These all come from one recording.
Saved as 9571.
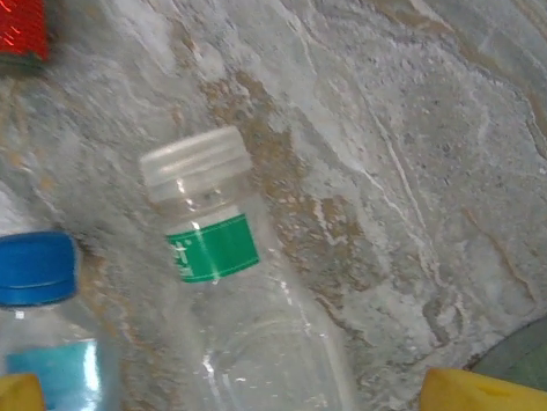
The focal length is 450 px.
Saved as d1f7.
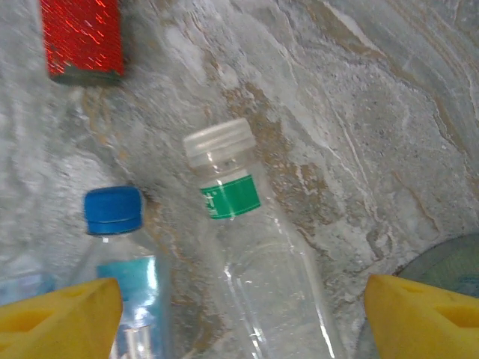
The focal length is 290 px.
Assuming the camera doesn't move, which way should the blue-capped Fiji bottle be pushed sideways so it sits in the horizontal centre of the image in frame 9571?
Right.
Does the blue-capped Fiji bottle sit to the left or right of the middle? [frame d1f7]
Left.
